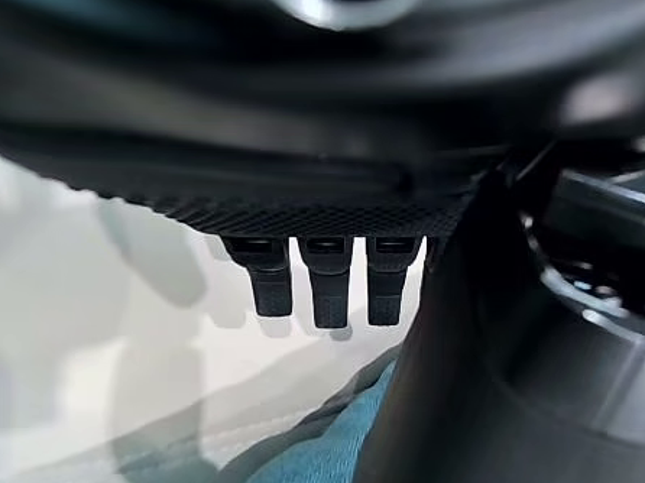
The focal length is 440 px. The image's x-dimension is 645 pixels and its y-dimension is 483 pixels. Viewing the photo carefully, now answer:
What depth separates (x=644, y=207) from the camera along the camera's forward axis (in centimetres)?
5.6

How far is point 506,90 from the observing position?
5.2 centimetres

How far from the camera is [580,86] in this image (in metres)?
0.051

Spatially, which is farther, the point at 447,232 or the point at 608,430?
the point at 447,232

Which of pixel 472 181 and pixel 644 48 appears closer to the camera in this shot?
pixel 644 48

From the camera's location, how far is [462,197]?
7.5cm

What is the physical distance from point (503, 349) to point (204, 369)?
17.8cm

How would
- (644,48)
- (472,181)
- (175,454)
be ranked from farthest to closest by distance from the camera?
(175,454) → (472,181) → (644,48)

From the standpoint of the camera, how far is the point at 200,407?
0.208 m

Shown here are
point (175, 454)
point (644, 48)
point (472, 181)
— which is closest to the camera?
point (644, 48)

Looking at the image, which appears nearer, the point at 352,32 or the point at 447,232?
the point at 352,32

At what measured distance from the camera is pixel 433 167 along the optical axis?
0.064m

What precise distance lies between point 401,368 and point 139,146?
0.182 feet

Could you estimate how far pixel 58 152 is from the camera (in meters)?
0.066

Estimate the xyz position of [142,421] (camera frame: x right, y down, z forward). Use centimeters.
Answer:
(-8.1, 8.2, 20.3)

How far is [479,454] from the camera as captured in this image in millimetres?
61

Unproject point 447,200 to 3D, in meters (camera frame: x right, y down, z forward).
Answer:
(0.022, -0.007, 0.075)

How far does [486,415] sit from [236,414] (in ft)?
0.578

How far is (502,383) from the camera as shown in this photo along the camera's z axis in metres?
0.057

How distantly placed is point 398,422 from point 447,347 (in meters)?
0.020

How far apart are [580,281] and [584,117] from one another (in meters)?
0.021

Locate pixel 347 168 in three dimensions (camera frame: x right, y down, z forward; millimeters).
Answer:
(4, -10, 64)
